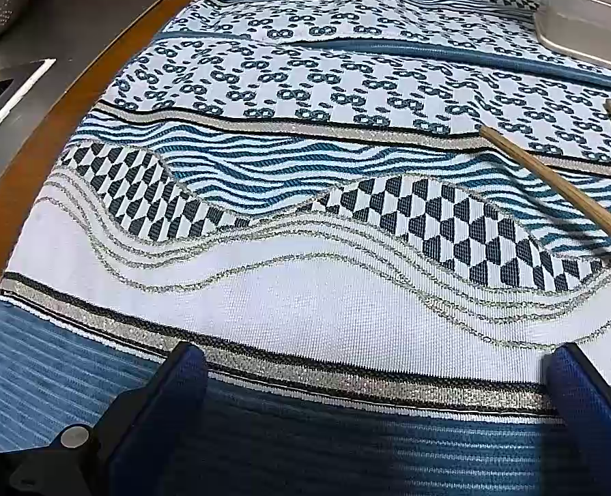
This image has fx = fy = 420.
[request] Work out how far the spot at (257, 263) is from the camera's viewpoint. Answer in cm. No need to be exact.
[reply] 14
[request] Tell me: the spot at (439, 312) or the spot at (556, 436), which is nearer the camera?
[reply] spot at (556, 436)
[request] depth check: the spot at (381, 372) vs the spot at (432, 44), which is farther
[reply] spot at (432, 44)
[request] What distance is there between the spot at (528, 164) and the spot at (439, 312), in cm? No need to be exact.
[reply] 7
